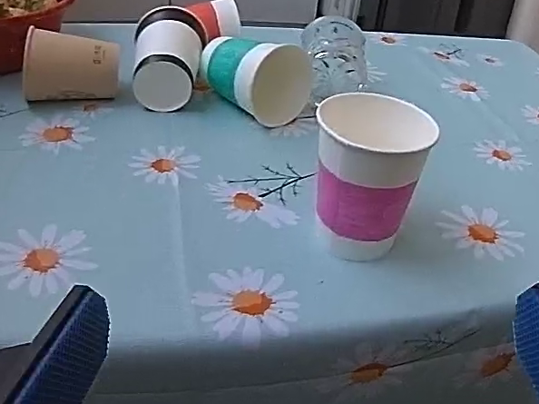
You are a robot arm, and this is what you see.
Does dragging the pink-banded paper cup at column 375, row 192 rightward take it away from the middle of the image? yes
For the pink-banded paper cup to be deleted by the crop, which half of the frame should be trimmed off, left or right? right
